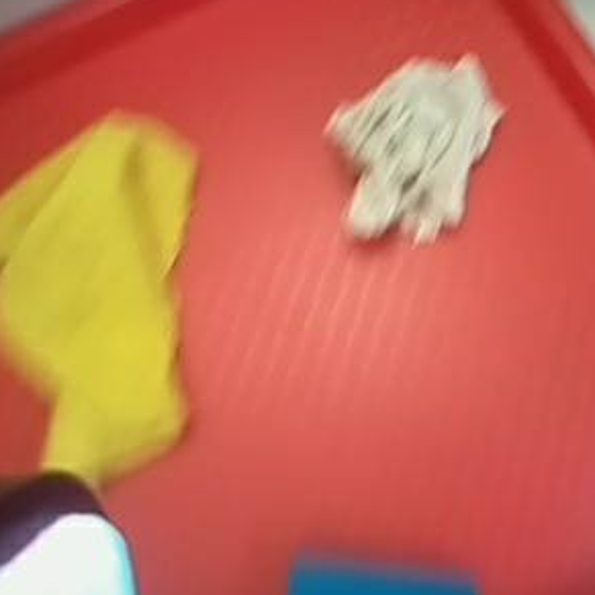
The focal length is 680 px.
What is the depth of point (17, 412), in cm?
23.8
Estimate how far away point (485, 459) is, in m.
0.239
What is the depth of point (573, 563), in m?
0.231
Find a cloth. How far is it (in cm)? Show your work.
Pixel: (80, 242)
Opposite edges: (35, 167), (185, 423)
Apparent span = √((185 − 35)² + (423 − 167)²) = 297 px
Real span ≈ 11.1 cm
Depth = focal length × real span ÷ apparent span = 680 × 11.1 ÷ 297 = 25.4 cm
